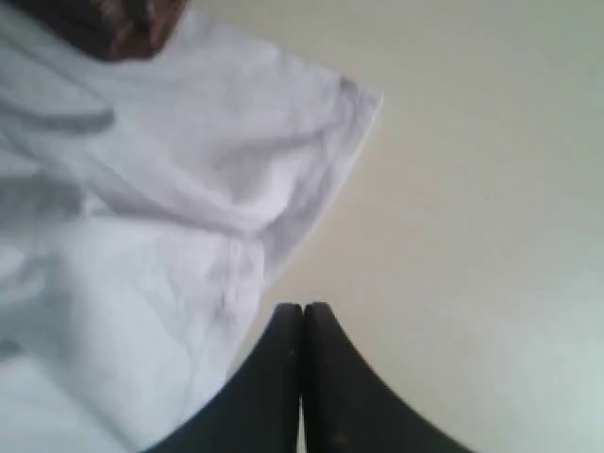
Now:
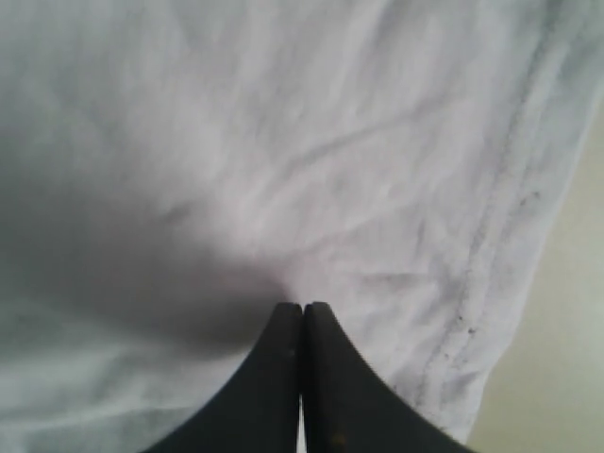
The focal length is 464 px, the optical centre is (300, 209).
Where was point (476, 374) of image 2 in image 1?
hidden
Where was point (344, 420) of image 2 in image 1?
on the gripper
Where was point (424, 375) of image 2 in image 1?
hidden
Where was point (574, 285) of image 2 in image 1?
[381, 271]
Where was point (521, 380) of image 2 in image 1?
[357, 328]
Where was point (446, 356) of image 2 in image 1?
hidden
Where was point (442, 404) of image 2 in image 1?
hidden
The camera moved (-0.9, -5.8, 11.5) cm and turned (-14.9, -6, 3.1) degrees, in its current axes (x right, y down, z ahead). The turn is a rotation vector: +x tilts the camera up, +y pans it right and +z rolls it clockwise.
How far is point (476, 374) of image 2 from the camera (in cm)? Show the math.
Same point in image 1: hidden, so can't triangulate
Estimated depth ~ 14.6 cm
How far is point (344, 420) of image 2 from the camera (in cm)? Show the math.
Same point in image 1: it moves with the camera, so can't triangulate
Estimated depth ~ 6.8 cm
